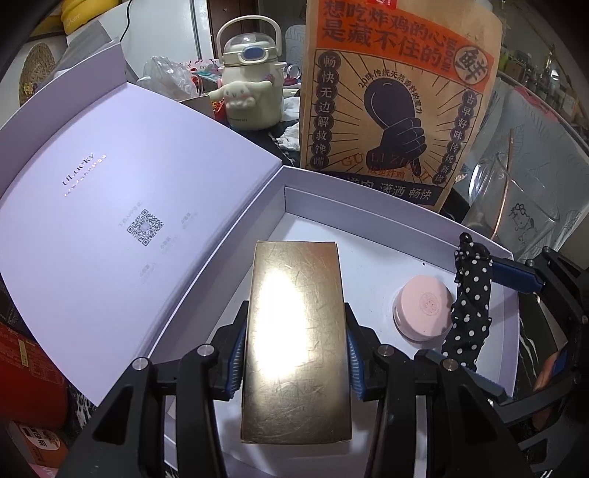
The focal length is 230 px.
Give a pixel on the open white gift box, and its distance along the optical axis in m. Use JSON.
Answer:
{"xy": [320, 221], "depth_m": 0.208}

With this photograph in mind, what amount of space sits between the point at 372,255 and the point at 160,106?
23.9 cm

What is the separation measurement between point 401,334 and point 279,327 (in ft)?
0.36

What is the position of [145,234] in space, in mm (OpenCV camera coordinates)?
(-89, -9, 114)

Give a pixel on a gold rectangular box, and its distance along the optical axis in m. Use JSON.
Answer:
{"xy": [296, 338], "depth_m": 0.089}

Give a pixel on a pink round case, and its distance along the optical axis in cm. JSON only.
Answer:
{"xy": [423, 311], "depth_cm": 13.9}

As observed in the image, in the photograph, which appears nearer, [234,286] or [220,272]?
[220,272]

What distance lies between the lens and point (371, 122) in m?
0.14

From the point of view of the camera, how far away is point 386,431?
0.04 m

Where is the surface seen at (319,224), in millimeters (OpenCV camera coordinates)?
(24, -23, 210)

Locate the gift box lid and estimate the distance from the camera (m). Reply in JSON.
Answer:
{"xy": [110, 221], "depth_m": 0.107}

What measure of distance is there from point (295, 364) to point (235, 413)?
0.286 feet

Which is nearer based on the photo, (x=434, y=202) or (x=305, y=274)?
(x=305, y=274)

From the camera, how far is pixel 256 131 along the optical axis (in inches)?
12.87

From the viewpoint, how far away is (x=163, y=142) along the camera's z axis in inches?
5.47

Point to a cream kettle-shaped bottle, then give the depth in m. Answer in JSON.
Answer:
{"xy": [250, 85], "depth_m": 0.239}

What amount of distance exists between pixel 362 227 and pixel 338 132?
0.08 meters

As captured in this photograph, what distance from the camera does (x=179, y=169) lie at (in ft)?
0.45

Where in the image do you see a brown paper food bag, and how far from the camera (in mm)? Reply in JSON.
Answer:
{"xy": [398, 92], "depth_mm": 119}

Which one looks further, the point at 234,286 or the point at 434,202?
the point at 434,202

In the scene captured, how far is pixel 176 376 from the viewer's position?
0.07m

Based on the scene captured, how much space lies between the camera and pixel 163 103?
0.15m

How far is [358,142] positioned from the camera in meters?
0.16
